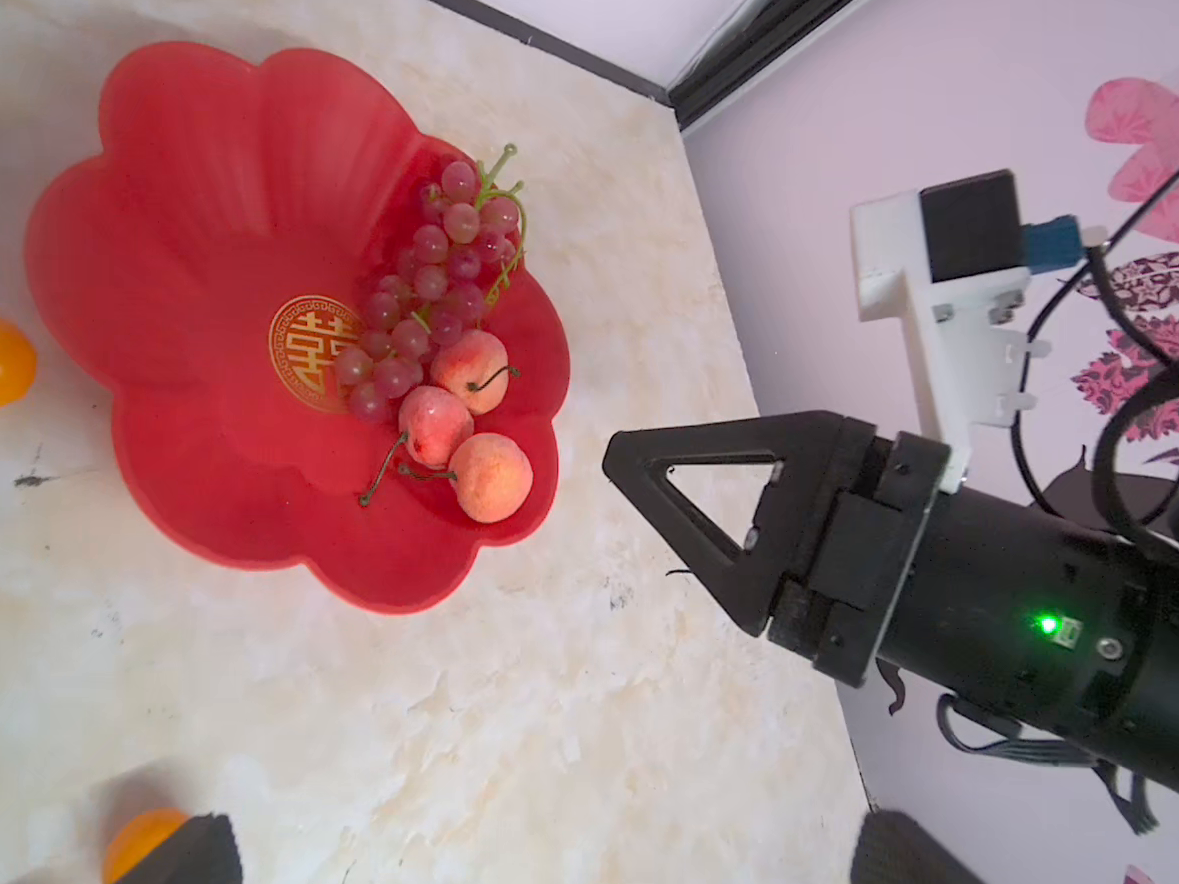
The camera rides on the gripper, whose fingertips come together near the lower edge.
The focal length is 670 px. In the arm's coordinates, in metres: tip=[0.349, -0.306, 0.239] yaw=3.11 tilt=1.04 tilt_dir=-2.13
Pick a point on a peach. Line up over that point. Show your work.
Peach: at (486, 463)
Where the gripper would land: (139, 801)
Offset right in the image ≈ 0.110 m
Offset up in the image ≈ 0.139 m
Image right, in the arm's axes = (cos(yaw), sin(yaw)) = (cos(3.11), sin(3.11)) = (-1.000, 0.032)
Image up, in the arm's axes = (-sin(yaw), cos(yaw)) = (-0.032, -1.000)
Move = offset right × image right + offset up × image up = 0.110 × (-1.000, 0.032) + 0.139 × (-0.032, -1.000) = (-0.114, -0.135) m
Goal = tip + move = (0.349, -0.306) + (-0.114, -0.135) = (0.235, -0.441) m
Distance to move = √((-0.114)² + (-0.135)²) = 0.177 m
Lined up already (within 0.02 m)? 0.177 ≥ 0.02, so no
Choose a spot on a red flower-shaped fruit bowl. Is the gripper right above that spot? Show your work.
Red flower-shaped fruit bowl: at (213, 242)
Where the gripper would land: (139, 801)
Offset right in the image ≈ -0.015 m (as if seen from straight overhead; perspective puts the point's pixel right of the landing spot)
Offset up in the image ≈ 0.227 m
Image right, in the arm's axes = (cos(yaw), sin(yaw)) = (cos(3.11), sin(3.11)) = (-1.000, 0.032)
Image up, in the arm's axes = (-sin(yaw), cos(yaw)) = (-0.032, -1.000)
Move = offset right × image right + offset up × image up = -0.015 × (-1.000, 0.032) + 0.227 × (-0.032, -1.000) = (0.008, -0.227) m
Goal = tip + move = (0.349, -0.306) + (0.008, -0.227) = (0.357, -0.533) m
Distance to move = √(0.008² + (-0.227)²) = 0.227 m
Lined up (within 0.02 m)? 0.227 ≥ 0.02, so no
